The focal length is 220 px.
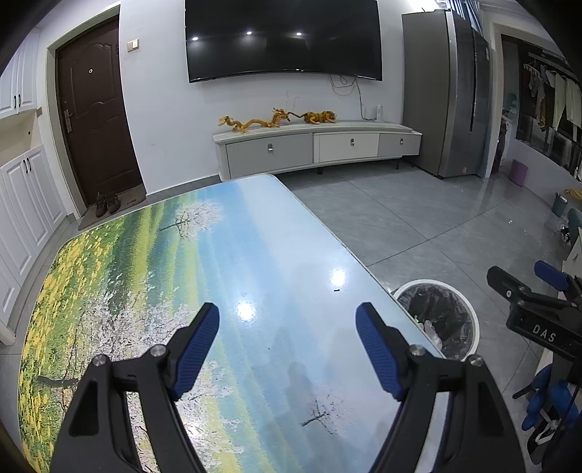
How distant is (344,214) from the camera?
47.88 inches

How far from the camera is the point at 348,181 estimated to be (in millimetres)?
1582

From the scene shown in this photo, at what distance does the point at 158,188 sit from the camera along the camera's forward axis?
1.46 metres

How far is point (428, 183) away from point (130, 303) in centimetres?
204.0

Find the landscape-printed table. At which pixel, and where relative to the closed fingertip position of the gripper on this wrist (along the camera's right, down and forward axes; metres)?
(153, 277), offset (-0.184, 0.009, 0.133)

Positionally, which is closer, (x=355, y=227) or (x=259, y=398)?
(x=259, y=398)

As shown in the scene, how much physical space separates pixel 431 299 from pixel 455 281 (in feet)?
1.64

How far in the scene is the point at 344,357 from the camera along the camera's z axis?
6.97 inches

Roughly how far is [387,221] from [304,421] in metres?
1.18

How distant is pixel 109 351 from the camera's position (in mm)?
171

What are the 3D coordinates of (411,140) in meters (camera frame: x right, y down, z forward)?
(1.130, -0.955, 1.658)

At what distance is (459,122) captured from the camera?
1320mm

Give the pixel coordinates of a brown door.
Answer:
[96, 124]

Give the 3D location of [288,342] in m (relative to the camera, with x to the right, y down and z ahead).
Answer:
(0.001, 0.090, 0.194)

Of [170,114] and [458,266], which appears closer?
[458,266]

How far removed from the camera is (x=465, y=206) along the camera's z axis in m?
1.31

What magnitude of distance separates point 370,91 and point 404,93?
0.47 meters

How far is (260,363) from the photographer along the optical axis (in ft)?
0.58

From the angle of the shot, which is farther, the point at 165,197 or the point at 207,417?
the point at 165,197
